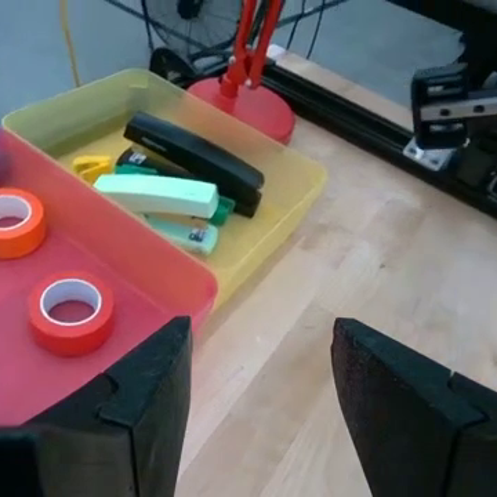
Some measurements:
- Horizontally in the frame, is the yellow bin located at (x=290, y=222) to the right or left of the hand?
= right
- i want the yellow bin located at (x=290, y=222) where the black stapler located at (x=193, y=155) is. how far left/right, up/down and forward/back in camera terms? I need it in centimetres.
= 9.0 left, then 6.8 up, then 2.6 forward
